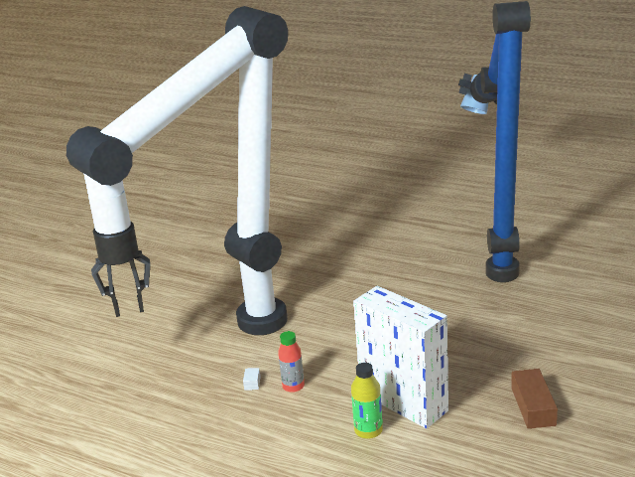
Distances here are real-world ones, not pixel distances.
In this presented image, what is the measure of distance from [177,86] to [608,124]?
1.637m

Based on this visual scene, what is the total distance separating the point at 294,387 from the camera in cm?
182.6

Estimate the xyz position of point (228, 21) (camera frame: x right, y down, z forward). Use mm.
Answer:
(-171, -417, 1784)

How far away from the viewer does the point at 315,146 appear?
2.885m

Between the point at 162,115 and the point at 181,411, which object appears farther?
the point at 181,411

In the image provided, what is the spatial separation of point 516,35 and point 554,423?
0.745 m

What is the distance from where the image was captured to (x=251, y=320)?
2.002 m

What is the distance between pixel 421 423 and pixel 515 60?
73.5 centimetres

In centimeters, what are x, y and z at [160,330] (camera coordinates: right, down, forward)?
(-34.9, 20.4, 205.9)

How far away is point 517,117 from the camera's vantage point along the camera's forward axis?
6.300 feet

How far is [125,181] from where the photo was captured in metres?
2.771

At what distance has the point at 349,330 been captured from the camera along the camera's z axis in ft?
6.564

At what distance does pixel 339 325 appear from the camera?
6.628ft

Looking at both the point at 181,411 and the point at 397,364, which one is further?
the point at 181,411

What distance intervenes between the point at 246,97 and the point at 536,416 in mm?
809

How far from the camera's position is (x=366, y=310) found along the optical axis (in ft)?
5.542

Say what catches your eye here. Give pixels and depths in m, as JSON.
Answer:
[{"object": "block", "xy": [251, 379], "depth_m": 1.841}]

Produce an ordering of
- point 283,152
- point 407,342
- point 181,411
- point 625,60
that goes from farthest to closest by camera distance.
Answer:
1. point 625,60
2. point 283,152
3. point 181,411
4. point 407,342
